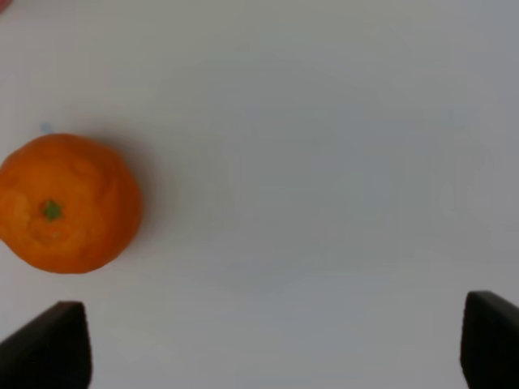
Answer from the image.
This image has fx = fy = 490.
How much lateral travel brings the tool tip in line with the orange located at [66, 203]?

Left 9.8cm

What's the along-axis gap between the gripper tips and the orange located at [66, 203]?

12.2cm

